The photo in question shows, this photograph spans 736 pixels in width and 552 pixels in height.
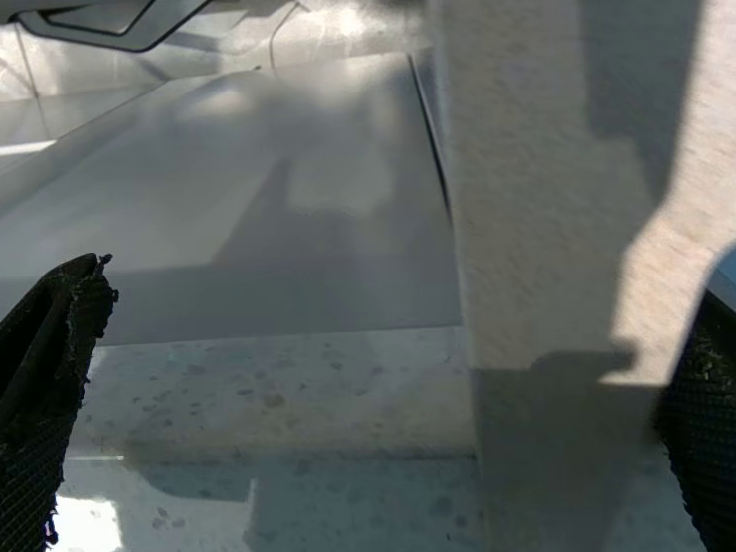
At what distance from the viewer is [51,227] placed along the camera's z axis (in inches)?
12.25

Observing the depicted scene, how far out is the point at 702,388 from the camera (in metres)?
0.090

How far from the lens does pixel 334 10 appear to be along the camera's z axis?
843 millimetres

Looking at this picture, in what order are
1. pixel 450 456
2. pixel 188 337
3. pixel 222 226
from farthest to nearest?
pixel 222 226
pixel 188 337
pixel 450 456

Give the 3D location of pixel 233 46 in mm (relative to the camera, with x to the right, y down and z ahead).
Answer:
(-185, -311, 860)

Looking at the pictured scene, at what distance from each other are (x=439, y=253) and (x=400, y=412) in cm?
12.8

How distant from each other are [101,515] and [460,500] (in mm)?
69

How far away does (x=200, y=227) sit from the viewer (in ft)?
0.959

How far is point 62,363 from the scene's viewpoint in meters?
0.092

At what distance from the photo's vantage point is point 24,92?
880mm

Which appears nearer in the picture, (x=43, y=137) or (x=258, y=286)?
(x=258, y=286)

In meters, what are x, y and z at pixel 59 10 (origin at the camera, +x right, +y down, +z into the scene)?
(-0.333, -0.287, 0.661)

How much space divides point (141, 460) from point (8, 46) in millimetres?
948

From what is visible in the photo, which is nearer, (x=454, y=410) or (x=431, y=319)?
(x=454, y=410)

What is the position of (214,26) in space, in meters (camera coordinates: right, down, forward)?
(-0.209, -0.336, 0.851)

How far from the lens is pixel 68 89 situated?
2.881 ft

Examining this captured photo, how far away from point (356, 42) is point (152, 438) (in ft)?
2.658

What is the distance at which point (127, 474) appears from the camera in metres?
0.115

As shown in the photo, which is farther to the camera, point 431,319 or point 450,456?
point 431,319

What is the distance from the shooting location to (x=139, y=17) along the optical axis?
65.2cm

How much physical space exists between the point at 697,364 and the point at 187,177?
1.087 ft

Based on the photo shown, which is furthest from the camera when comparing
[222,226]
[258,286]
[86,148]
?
[86,148]
